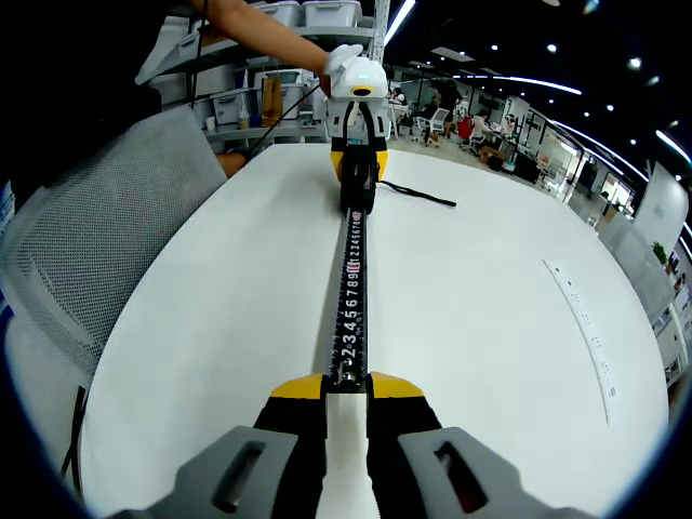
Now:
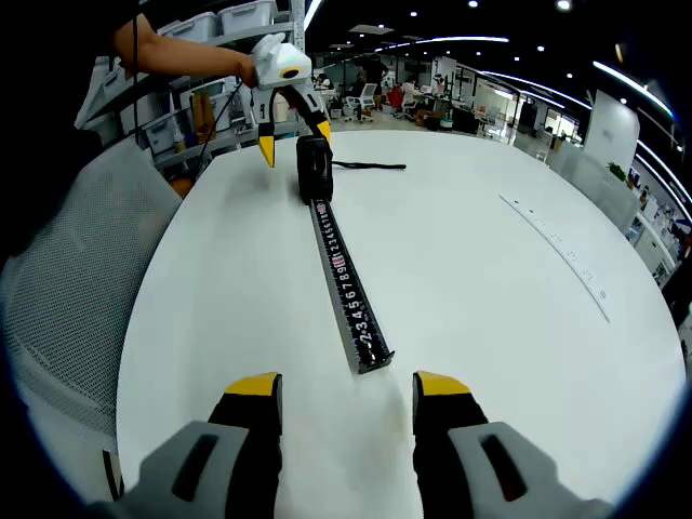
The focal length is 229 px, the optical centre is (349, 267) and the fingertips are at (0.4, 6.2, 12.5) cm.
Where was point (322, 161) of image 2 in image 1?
[366, 169]
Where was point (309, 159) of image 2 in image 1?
[353, 163]
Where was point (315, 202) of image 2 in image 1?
[351, 209]
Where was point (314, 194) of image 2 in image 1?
[353, 202]
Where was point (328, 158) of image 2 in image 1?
[373, 169]
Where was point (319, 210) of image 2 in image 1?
[353, 216]
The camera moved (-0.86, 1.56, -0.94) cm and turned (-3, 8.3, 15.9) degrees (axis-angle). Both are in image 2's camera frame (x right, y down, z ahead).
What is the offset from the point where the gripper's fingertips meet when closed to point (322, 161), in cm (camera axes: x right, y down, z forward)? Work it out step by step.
In image 1: (366, 169)
Lens distortion: too large to triangulate
Depth ≈ 26.5 cm
Right of the camera ≈ -3.4 cm
Down from the camera ≈ -13.3 cm
Offset = (right, down, depth) − fingertips = (-3.4, -13.3, 26.5) − (0.4, 6.2, 12.5) = (-3.8, -19.5, 14.0) cm
Between the fingers? no
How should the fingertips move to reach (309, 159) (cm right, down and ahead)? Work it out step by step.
In image 1: (353, 163)
Lens distortion: too large to triangulate
Depth ≈ 26.1 cm
Right of the camera ≈ -5.0 cm
Down from the camera ≈ -13.5 cm
Offset = (right, down, depth) − fingertips = (-5.0, -13.5, 26.1) − (0.4, 6.2, 12.5) = (-5.4, -19.7, 13.6) cm
Between the fingers? no
